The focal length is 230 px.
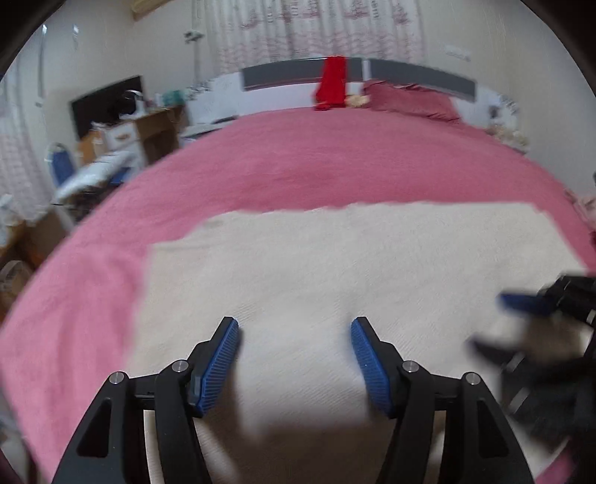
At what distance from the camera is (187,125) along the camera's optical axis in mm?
1740

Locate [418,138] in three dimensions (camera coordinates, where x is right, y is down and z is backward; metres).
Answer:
(0.363, -0.350, -0.529)

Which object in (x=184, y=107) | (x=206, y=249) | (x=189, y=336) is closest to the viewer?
(x=189, y=336)

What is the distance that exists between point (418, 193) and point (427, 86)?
175.4 centimetres

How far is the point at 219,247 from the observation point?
0.19m

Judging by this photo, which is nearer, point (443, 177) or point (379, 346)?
point (379, 346)

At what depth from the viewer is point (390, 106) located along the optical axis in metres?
1.18

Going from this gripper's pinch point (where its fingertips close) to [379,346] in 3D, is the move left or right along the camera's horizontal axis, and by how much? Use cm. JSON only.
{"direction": "right", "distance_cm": 3.5}

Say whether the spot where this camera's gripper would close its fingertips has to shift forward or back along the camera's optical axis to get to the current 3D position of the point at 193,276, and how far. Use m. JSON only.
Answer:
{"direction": "forward", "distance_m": 0.033}

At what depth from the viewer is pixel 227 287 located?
0.15 meters

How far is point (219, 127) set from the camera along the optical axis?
5.024 feet

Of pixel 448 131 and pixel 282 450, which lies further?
pixel 448 131

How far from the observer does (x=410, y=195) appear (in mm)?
259

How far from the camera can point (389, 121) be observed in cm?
75.9

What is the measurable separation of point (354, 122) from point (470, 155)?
0.44 metres

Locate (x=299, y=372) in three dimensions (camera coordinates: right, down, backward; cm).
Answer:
(0.2, 5.3, -9.7)

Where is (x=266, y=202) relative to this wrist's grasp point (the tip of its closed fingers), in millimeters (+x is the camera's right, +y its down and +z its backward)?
(-34, -103, -141)

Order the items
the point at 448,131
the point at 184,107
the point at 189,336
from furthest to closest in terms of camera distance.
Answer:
1. the point at 184,107
2. the point at 448,131
3. the point at 189,336

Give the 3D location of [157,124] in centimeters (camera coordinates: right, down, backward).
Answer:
(-121.9, -119.8, -151.4)

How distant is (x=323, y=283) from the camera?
0.446 ft

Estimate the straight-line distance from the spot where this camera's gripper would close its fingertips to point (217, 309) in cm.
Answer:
4.9

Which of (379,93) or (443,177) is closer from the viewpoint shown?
(443,177)

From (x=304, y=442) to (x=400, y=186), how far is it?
0.31 metres

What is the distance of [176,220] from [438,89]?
2002 mm

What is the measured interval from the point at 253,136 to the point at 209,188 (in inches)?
16.09

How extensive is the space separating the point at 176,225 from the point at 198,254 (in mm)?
103

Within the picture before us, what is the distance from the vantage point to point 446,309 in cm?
11.1
